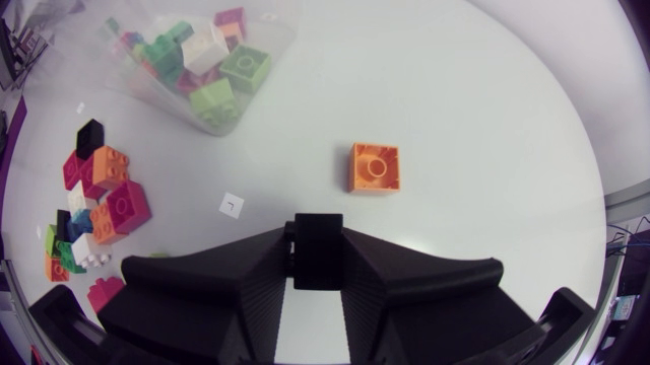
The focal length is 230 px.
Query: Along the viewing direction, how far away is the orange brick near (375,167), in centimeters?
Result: ~15.7 cm
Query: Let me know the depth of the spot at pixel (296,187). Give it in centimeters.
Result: ~16.4 cm
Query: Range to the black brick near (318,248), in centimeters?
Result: ~9.0 cm
